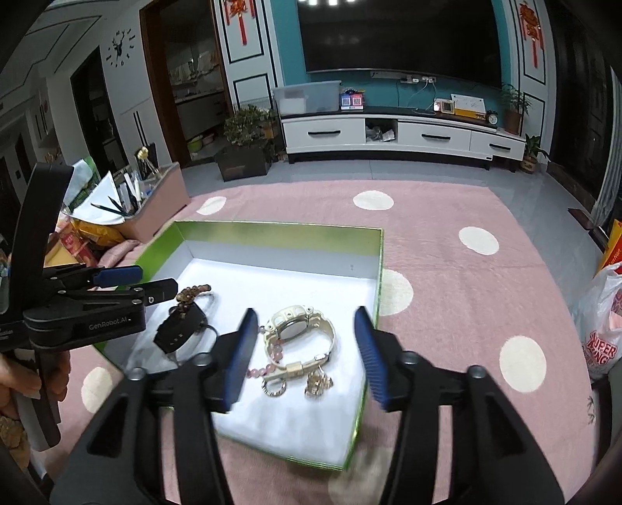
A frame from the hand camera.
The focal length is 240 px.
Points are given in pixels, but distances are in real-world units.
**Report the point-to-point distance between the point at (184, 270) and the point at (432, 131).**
approximately 1780 millimeters

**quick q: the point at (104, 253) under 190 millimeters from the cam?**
nope

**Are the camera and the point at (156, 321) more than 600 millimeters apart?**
nope

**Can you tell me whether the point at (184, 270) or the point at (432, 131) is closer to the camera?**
the point at (184, 270)

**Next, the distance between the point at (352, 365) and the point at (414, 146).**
approximately 1752 millimeters

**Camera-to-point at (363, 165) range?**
approximately 1638 millimeters

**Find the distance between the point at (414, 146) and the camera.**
approximately 1514 millimeters

